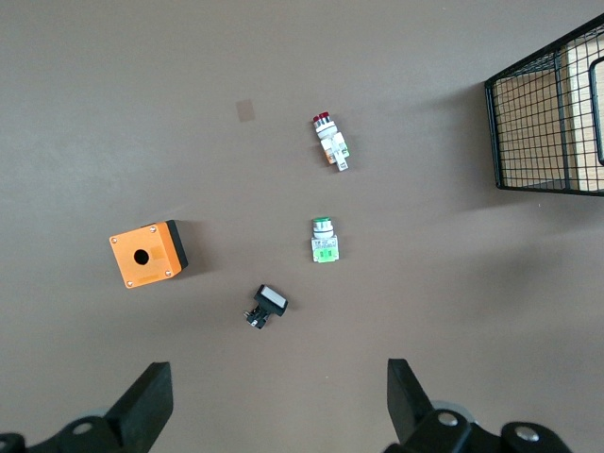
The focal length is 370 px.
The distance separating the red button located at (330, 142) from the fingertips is 15 in.
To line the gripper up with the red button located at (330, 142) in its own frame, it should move 2 in to the right and 6 in up.
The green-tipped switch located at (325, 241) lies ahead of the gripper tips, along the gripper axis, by 15 in.
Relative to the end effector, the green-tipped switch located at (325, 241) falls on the right.
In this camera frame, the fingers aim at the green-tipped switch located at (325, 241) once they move up.
